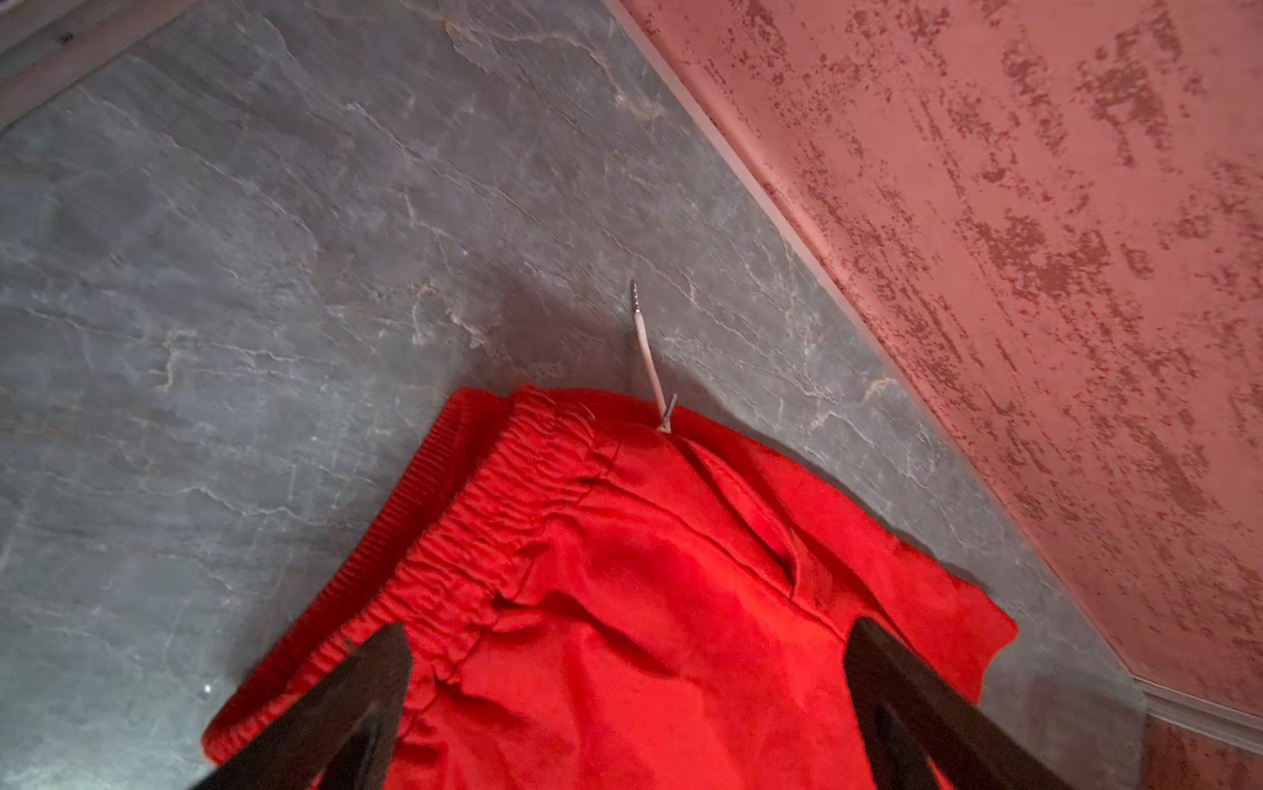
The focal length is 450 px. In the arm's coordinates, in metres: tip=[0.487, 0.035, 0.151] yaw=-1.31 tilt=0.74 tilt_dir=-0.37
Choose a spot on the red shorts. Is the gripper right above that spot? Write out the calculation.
Red shorts: pixel (629, 582)
Going straight down, the gripper lands at: (508, 556)
Error right in the picture ≈ 0.057 m
Error up in the picture ≈ -0.018 m
Picture right, in the arm's axes = (cos(yaw), sin(yaw)) = (cos(-1.31), sin(-1.31)) = (0.258, -0.966)
Picture up, in the arm's axes = (-sin(yaw), cos(yaw)) = (0.966, 0.258)
Move = error right * picture right + error up * picture up = 0.057 * (0.258, -0.966) + (-0.018) * (0.966, 0.258) = (-0.003, -0.060) m
New position = tip + move = (0.487, 0.035) + (-0.003, -0.060) = (0.484, -0.025) m
Distance to move = sqrt((-0.003)^2 + (-0.060)^2) = 0.060 m
Lined up (within 0.02 m)? 0.060 >= 0.02, so no
